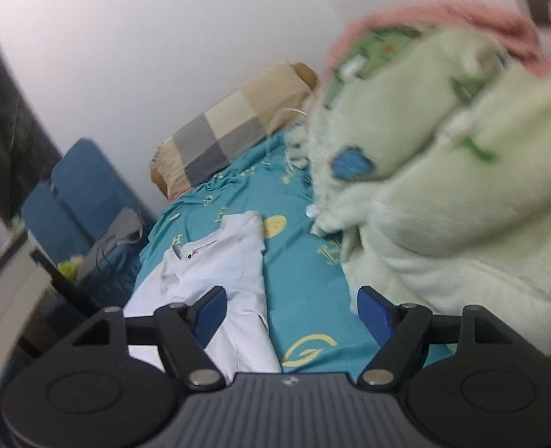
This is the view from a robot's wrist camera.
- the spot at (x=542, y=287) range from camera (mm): 105
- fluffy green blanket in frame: 1.
